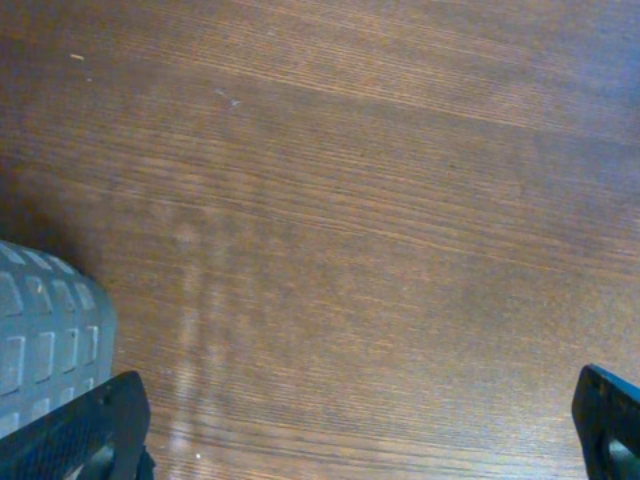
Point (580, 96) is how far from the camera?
It's 0.318 metres away.

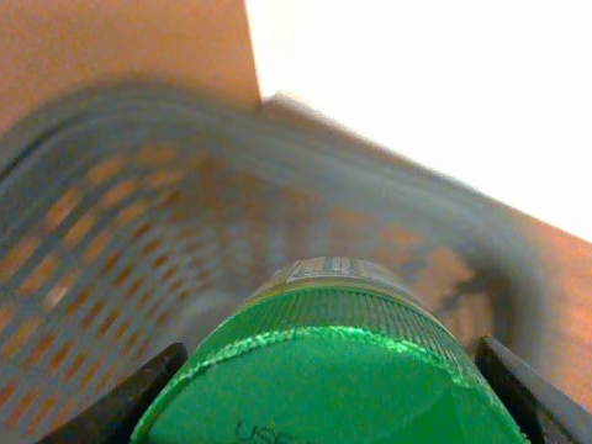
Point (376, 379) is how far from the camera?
It's 0.067 metres away.

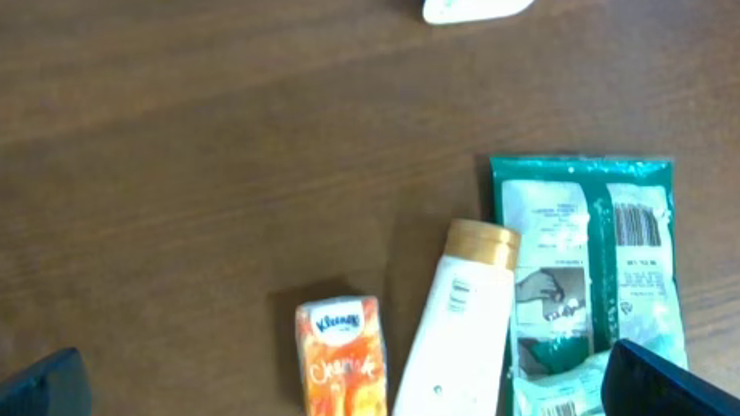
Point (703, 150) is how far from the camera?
It's 0.422 metres away.

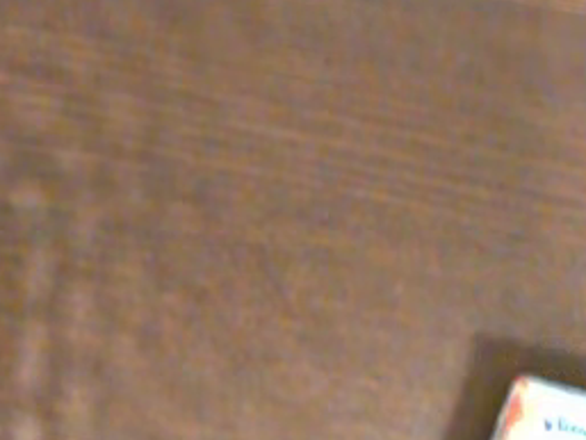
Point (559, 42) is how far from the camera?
It's 0.326 metres away.

